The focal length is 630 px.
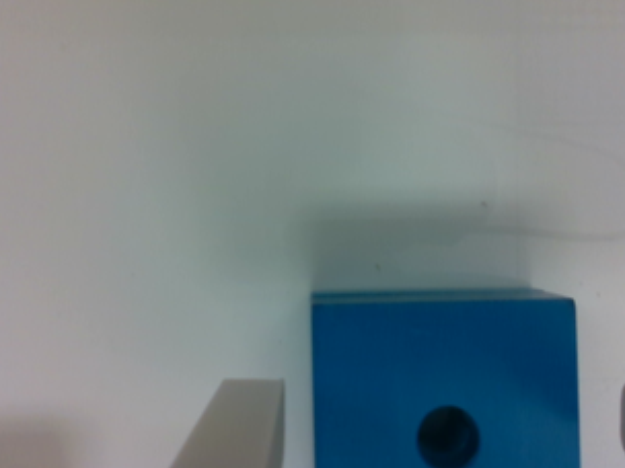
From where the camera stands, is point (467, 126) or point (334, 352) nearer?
point (334, 352)

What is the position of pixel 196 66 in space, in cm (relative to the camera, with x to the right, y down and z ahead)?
(-3.5, -5.0, 19.0)

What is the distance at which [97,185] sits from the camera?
0.189 metres

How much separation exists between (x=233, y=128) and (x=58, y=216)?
0.058 meters

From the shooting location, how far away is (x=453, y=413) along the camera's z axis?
18.0 cm

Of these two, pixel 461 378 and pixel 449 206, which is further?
pixel 449 206

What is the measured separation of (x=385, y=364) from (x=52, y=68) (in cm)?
12.9

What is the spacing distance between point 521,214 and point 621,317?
4.4cm

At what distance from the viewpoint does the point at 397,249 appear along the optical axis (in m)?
0.192

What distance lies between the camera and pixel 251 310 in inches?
7.53

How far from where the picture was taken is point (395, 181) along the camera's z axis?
192 millimetres

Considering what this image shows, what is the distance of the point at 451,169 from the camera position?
193mm

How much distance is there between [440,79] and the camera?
0.192 metres

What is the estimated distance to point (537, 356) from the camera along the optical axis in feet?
0.541

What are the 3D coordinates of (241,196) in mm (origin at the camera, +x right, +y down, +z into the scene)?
(-21, -12, 191)

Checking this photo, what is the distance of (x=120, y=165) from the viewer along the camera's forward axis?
190 millimetres

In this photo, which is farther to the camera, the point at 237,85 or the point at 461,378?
the point at 237,85

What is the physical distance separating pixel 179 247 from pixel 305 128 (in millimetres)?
52

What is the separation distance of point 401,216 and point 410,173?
13 millimetres

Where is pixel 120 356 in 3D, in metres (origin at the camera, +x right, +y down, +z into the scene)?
(-0.057, 0.037, 0.190)

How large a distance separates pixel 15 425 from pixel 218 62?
0.407 feet
